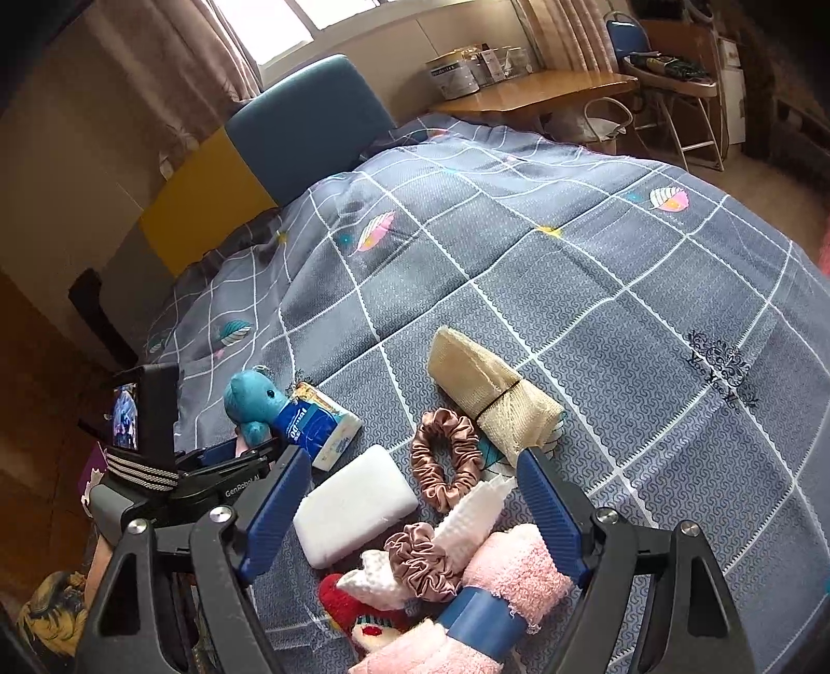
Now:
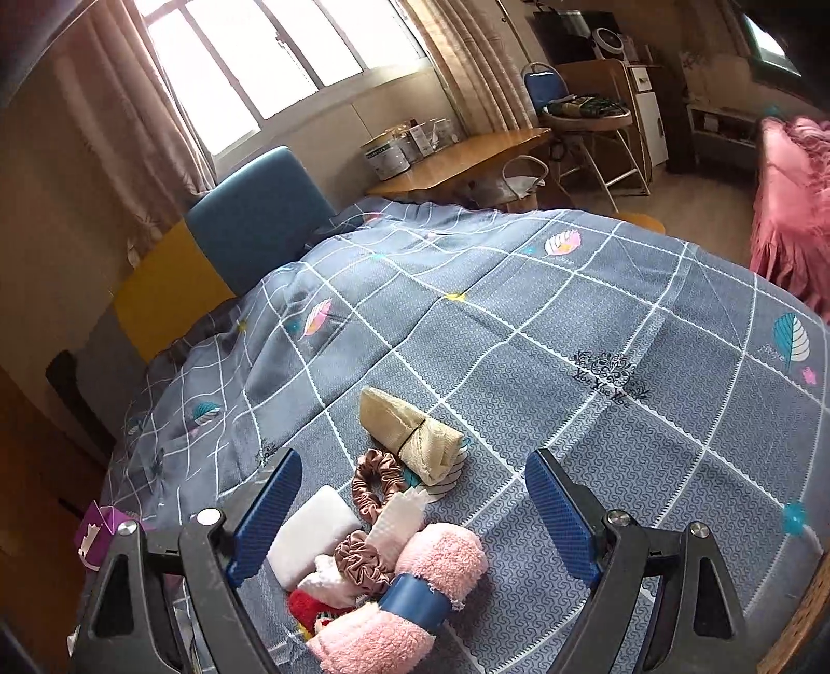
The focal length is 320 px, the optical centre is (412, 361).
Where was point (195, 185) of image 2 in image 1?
[237, 93]
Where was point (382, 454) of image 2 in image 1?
[457, 417]
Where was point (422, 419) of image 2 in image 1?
[515, 380]
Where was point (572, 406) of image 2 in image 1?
[685, 397]
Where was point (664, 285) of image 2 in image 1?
[774, 281]
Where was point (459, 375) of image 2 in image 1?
[556, 327]
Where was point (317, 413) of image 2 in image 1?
[369, 347]
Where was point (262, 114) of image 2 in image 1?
[316, 25]
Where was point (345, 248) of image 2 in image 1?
[409, 160]
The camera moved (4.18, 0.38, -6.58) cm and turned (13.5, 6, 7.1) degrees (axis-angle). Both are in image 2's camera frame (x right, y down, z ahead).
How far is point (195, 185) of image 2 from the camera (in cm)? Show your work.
Match in image 1: (237, 93)
Lens distortion: too large to triangulate
Depth ≈ 73.6 cm
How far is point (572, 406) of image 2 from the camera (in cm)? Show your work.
Match in image 1: (685, 397)
Lens distortion: too large to triangulate
Depth ≈ 23.2 cm
